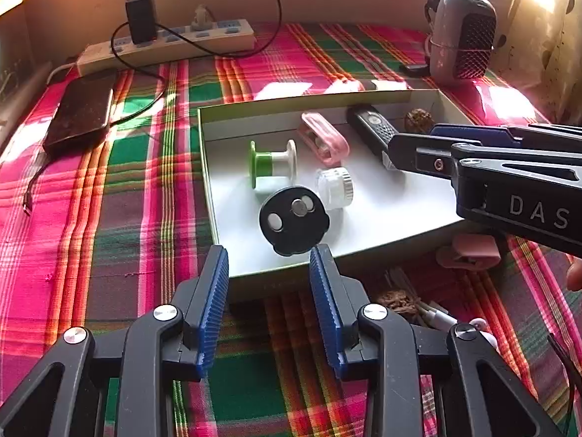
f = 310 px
Input: A list sorted from nearest to farthest from the camera puts the power strip @ (x=230, y=36) before the pink clip @ (x=316, y=130). Is that order wrong or correct?
[A] correct
[B] wrong
Output: [B]
Input: Suppose the power strip @ (x=230, y=36) and the pink clip @ (x=316, y=130) traded spots. Would the power strip @ (x=230, y=36) then be farther from the camera than the pink clip @ (x=316, y=130)?
[A] yes
[B] no
Output: [B]
